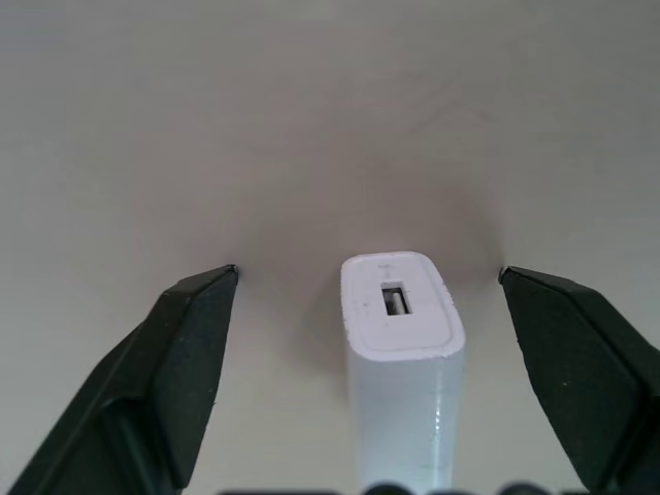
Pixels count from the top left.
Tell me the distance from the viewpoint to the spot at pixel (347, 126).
8.1 cm.
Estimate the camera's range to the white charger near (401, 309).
8.6 cm.
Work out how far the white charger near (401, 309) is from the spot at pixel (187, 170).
5.4 cm.
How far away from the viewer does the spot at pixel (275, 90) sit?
7.8 cm.
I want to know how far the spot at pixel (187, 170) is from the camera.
8.7 cm.
